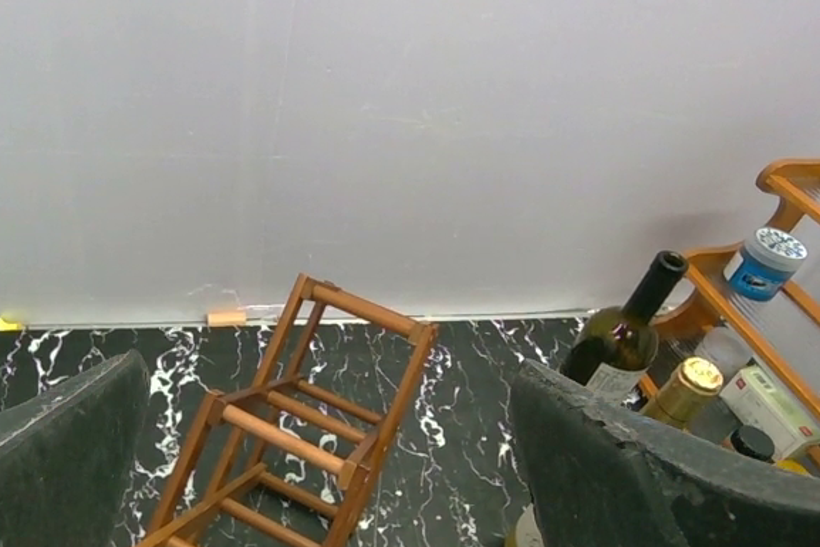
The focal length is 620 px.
Before I do anything, I need to know how wide the blue container is. (Unit: millimetres) Format: JSON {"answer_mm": 63}
If I'm looking through this camera, how far away is the blue container? (Unit: millimetres) Format: JSON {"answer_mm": 728}
Measure the blue container at column 769, row 257 to the wine bottle at column 614, row 347, straight line. (Unit: millimetres) Format: JSON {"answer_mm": 284}
